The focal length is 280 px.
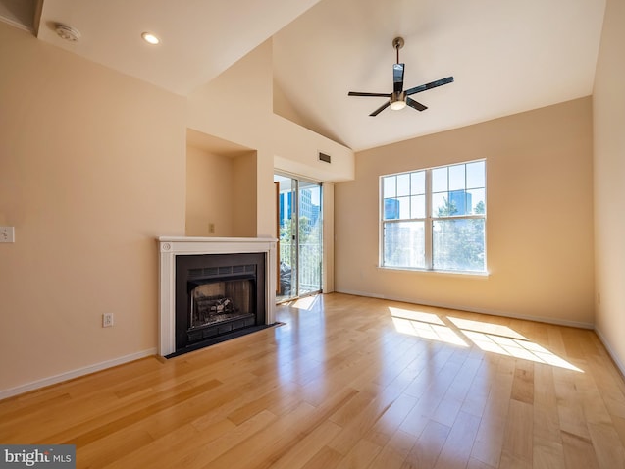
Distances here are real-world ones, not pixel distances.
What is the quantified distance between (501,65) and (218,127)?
11.5 feet

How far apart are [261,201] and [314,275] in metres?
2.34

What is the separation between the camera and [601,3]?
2628 mm

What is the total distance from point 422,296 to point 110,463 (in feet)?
14.4

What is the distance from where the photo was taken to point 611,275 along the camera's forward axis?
2623 millimetres

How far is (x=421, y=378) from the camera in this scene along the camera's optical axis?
86.7 inches

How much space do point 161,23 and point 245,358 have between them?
2.72 m

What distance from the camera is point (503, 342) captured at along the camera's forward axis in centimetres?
299

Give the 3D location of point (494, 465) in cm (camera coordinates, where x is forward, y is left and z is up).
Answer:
(134, -88, -111)

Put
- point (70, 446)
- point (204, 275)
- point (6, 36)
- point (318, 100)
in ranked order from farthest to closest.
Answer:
point (318, 100), point (204, 275), point (6, 36), point (70, 446)

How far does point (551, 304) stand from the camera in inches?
145

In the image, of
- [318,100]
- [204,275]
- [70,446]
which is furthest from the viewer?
[318,100]

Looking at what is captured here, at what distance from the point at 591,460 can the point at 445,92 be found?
13.1 ft

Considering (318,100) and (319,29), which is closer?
(319,29)

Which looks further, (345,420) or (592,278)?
(592,278)

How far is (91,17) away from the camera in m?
1.86

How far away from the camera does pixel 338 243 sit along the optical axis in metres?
5.77

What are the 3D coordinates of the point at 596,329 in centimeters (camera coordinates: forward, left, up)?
(333, -340, -114)

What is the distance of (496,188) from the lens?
4046mm

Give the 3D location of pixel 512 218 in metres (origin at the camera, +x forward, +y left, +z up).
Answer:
(3.93, -2.83, 0.23)

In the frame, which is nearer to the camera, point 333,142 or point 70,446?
point 70,446

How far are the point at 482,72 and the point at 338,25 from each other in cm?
190

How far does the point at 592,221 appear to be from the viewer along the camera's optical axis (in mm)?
3443
